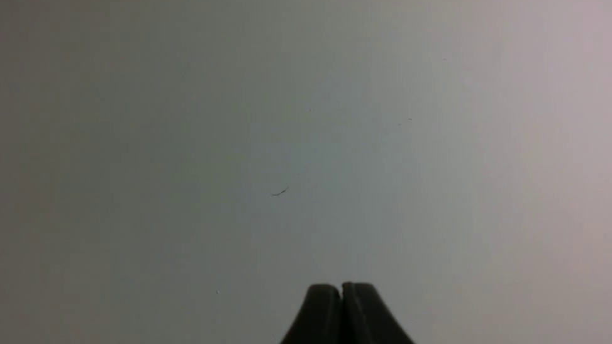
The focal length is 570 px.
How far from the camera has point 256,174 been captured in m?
0.77

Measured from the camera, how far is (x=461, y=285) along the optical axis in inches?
29.40

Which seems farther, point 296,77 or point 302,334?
point 296,77

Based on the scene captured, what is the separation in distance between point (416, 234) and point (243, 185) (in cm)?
24.0

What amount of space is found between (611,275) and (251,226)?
1.583ft

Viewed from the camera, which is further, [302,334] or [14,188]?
[14,188]

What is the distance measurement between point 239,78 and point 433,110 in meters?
0.26

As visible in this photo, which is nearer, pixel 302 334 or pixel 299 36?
pixel 302 334

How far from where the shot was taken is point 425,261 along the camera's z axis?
2.461 ft

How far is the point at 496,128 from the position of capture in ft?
2.49

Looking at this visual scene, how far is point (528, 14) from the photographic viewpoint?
0.77 meters

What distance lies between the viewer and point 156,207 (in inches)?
30.68

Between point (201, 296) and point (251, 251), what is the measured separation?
3.65 inches

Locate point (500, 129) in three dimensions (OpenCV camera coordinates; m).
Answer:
(0.260, -0.056, 0.758)

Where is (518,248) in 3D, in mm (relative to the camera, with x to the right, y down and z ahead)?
(282, 101, 749)

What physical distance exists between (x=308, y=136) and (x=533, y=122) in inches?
11.87

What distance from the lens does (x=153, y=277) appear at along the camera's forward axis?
78.4 cm

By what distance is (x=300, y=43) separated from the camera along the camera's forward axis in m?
0.76

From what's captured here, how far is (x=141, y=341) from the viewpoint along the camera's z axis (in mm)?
790

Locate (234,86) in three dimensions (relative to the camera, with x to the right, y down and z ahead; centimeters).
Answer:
(-9.5, -11.4, 76.5)

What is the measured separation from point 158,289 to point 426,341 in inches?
14.41
